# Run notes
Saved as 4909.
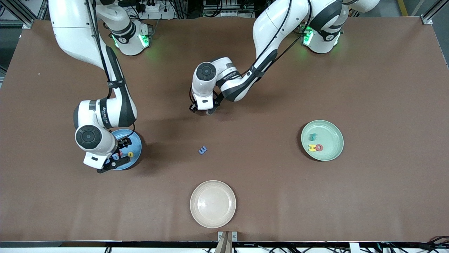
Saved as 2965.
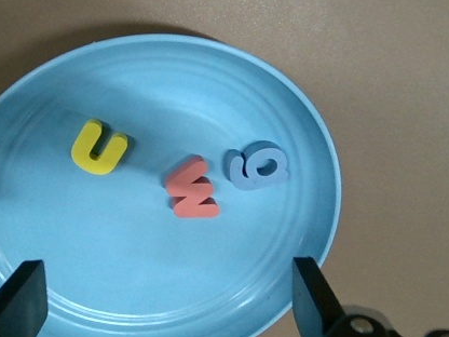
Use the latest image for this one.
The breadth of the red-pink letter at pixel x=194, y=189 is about 2.3 centimeters.
